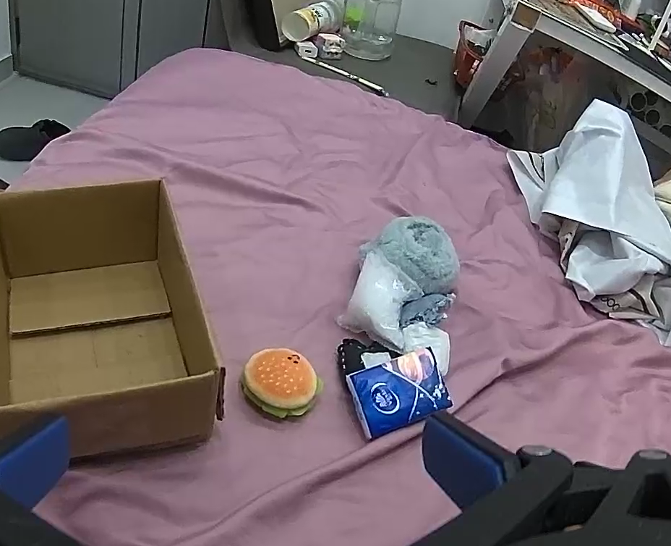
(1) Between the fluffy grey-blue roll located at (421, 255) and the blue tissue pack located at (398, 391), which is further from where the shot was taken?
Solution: fluffy grey-blue roll
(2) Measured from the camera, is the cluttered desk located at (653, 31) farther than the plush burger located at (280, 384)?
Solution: yes
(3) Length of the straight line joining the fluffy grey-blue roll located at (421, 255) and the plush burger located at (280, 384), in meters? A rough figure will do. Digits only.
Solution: 0.17
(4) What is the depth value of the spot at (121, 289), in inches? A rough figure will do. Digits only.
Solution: 17
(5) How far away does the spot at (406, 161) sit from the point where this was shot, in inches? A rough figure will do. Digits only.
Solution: 27
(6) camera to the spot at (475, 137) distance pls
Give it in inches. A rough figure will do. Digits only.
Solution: 31
